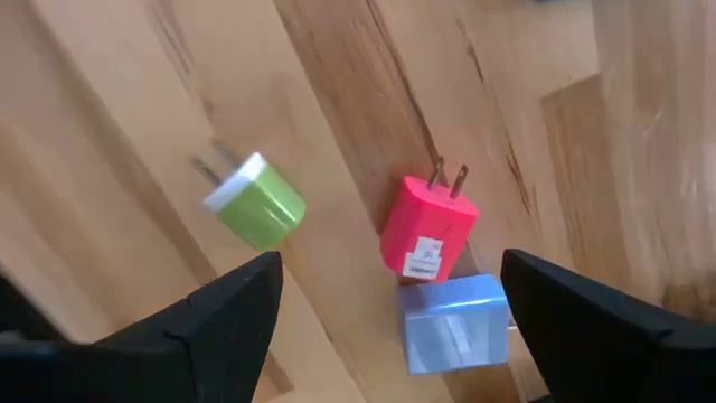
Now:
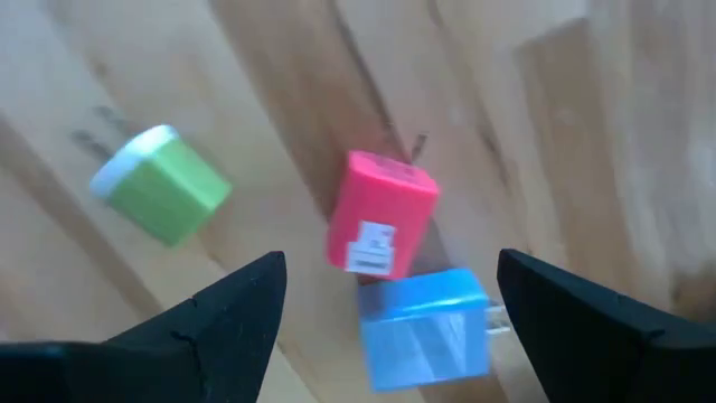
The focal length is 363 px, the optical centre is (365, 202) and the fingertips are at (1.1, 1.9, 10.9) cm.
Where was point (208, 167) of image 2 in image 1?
[292, 189]
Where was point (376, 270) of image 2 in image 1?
[426, 275]
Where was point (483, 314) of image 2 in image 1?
[505, 313]
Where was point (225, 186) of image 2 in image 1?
[304, 204]
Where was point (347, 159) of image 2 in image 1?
[400, 183]
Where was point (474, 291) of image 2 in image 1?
[498, 294]
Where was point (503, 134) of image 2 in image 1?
[527, 167]
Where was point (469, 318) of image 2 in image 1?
[492, 316]
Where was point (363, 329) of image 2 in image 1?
[404, 322]
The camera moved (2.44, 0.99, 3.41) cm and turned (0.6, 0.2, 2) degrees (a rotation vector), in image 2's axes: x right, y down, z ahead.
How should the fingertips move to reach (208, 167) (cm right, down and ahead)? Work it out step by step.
Match in image 1: (292, 189)
Lens distortion: small
Corrected for the turn = (292, 189) rotated by (-0.6, -0.2, -2) degrees = (290, 195)
Disparity in x = 290 - 208 = 82 px
Pixels from centre = 290 - 365 = -75 px
Depth = (focal length * move right - pixels from centre * move ahead) / disparity = (363 * 2.44 - (-75) * 3.41) / 82 = (885.72 - (-255.75)) / 82 = 1141.47 / 82 = 13.9 cm
Right of the camera = (x - centre x) * depth / focal length = (208 - 365) * 13.9 / 363 = -6.0 cm
Down from the camera = (y - centre y) * depth / focal length = (167 - 202) * 13.9 / 363 = -1.3 cm
From the fingertips = (right, down, depth) - fingertips = (-6.0, -1.3, 13.9) - (1.1, 1.9, 10.9) = (-7.1, -3.2, 3.0) cm
Between the fingers? no
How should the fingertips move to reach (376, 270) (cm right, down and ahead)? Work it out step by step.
Match in image 1: (426, 275)
Lens distortion: small
Corrected for the turn = (426, 275) rotated by (-0.6, -0.2, -2) degrees = (427, 277)
Disparity in x = 427 - 376 = 51 px
Pixels from centre = 427 - 365 = 62 px
Depth = (focal length * move right - pixels from centre * move ahead) / disparity = (363 * 2.44 - 62 * 3.41) / 51 = (885.72 - 211.42) / 51 = 674.3 / 51 = 13.2 cm
Right of the camera = (x - centre x) * depth / focal length = (376 - 365) * 13.2 / 363 = 0.4 cm
Down from the camera = (y - centre y) * depth / focal length = (270 - 202) * 13.2 / 363 = 2.5 cm
From the fingertips = (right, down, depth) - fingertips = (0.4, 2.5, 13.2) - (1.1, 1.9, 10.9) = (-0.7, 0.6, 2.3) cm
Between the fingers? no
